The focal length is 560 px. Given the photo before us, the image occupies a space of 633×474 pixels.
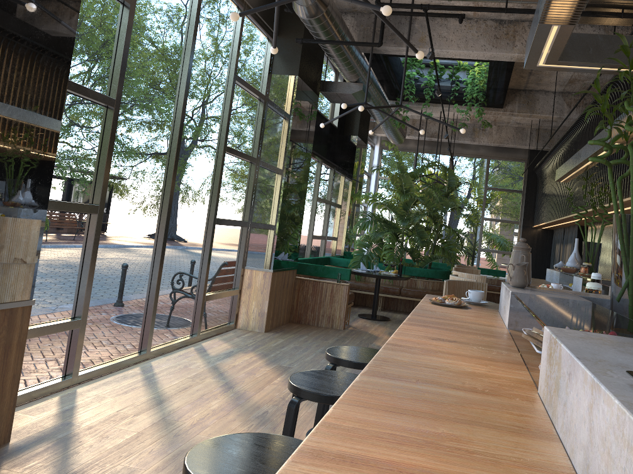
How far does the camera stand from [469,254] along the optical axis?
14435 millimetres

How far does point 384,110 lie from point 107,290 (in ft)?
20.8

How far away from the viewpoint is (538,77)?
9263 millimetres

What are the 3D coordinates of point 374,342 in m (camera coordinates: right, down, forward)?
(0.75, 1.35, 7.21)

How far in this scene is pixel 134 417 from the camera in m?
3.87

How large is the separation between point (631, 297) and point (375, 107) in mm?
4076

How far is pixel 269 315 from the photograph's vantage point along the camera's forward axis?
7.24m

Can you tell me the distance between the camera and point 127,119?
182 inches

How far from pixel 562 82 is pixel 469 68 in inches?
65.5

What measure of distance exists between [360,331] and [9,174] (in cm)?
561

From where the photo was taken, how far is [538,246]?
45.1 ft

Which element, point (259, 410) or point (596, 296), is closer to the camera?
point (596, 296)

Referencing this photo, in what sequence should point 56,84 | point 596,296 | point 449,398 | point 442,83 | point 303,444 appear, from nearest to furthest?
point 303,444
point 449,398
point 596,296
point 56,84
point 442,83

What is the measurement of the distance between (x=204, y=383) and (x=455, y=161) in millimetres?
11279

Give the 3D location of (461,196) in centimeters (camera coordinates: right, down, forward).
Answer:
(384, -107, 1451)

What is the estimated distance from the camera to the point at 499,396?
1192 mm

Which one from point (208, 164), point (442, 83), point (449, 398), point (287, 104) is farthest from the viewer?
point (442, 83)

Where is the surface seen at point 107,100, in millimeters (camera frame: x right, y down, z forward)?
(-1549, -1020, 4266)

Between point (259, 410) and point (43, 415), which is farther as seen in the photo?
point (259, 410)

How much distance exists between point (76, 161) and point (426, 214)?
24.6 feet

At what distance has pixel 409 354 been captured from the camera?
1532mm

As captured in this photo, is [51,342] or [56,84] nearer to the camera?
[56,84]

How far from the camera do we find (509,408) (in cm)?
111
